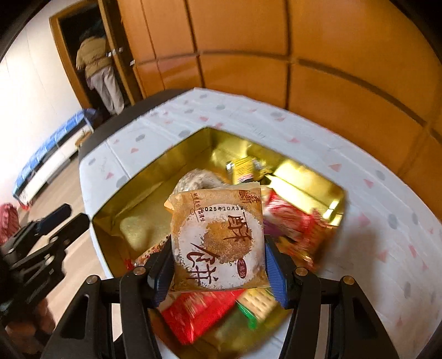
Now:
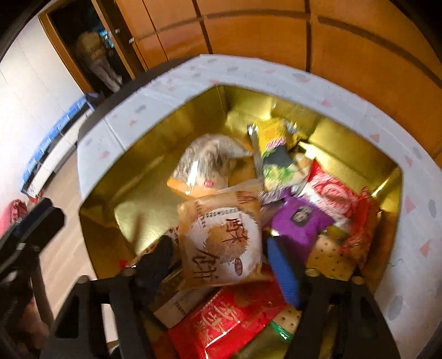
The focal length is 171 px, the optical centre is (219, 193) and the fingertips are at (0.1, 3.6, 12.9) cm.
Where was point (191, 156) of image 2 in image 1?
[183, 185]
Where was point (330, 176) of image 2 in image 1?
[284, 202]
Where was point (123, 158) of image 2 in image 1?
[130, 182]
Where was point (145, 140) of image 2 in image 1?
[148, 169]
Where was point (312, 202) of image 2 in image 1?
[268, 221]
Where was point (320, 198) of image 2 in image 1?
[275, 217]
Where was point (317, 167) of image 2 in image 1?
[274, 195]
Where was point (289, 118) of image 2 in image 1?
[260, 156]
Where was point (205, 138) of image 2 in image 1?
[194, 172]
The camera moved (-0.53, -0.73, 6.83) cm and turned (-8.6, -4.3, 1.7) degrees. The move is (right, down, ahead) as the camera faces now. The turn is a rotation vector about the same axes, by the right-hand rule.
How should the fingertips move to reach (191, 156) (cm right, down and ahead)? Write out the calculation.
Same point in image 1: (183, 185)
Lens distortion: small
Corrected for the turn = (183, 185) rotated by (8.6, 4.3, -1.7) degrees = (195, 160)
Disparity in x = 195 − 191 = 4 px, too small to triangulate
Estimated depth ≈ 17.7 cm
Right of the camera = (x − centre x) × depth / focal length = (191 − 219) × 17.7 / 171 = -2.9 cm
Down from the camera = (y − centre y) × depth / focal length = (156 − 193) × 17.7 / 171 = -3.8 cm
Offset = (right, down, depth) − fingertips = (-2.9, -3.8, 17.7) − (0.1, 3.6, 12.9) = (-3.0, -7.4, 4.8) cm
Between the fingers? no
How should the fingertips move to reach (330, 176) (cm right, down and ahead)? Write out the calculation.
Same point in image 1: (284, 202)
Lens distortion: too large to triangulate
Estimated depth ≈ 13.9 cm
Right of the camera ≈ 10.7 cm
Down from the camera ≈ -1.6 cm
Offset = (right, down, depth) − fingertips = (10.7, -1.6, 13.9) − (0.1, 3.6, 12.9) = (10.6, -5.2, 1.0) cm
Between the fingers? no
